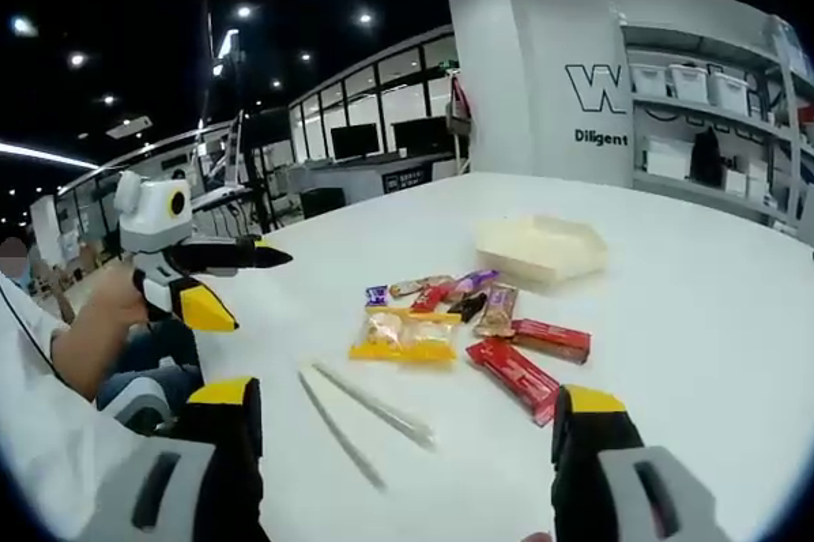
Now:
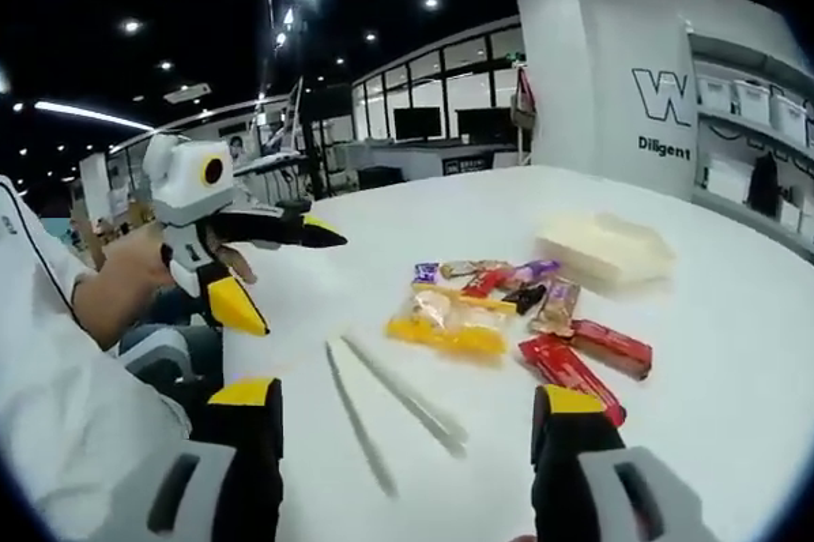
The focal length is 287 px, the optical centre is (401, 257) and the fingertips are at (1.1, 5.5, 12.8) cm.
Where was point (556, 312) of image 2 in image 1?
[496, 316]
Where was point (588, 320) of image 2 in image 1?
[528, 319]
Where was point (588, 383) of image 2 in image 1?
[531, 374]
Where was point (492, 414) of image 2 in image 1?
[452, 412]
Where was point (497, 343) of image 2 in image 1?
[447, 351]
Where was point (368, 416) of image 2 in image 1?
[344, 424]
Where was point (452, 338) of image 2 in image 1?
[407, 352]
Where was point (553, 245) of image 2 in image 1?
[491, 256]
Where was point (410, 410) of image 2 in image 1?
[380, 416]
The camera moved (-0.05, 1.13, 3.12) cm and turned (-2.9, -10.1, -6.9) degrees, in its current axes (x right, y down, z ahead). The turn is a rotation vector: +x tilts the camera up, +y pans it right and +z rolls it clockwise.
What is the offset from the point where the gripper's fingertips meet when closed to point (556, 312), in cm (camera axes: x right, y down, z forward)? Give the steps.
Same point in image 1: (496, 316)
Lens distortion: too large to triangulate
Estimated depth ≈ 21.0 cm
Right of the camera ≈ 12.8 cm
Down from the camera ≈ 4.5 cm
From the fingertips = (right, down, depth) - fingertips = (12.8, 4.5, 21.0) - (1.1, 5.5, 12.8) = (11.7, -1.0, 8.2) cm
Would the fingertips close on that exact spot? no
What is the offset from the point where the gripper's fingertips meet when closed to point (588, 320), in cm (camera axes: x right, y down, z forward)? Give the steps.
Same point in image 1: (528, 319)
Lens distortion: too large to triangulate
Estimated depth ≈ 19.5 cm
Right of the camera ≈ 15.3 cm
Down from the camera ≈ 5.2 cm
From the fingertips = (right, down, depth) - fingertips = (15.3, 5.2, 19.5) - (1.1, 5.5, 12.8) = (14.2, -0.3, 6.7) cm
Would the fingertips close on that exact spot? no
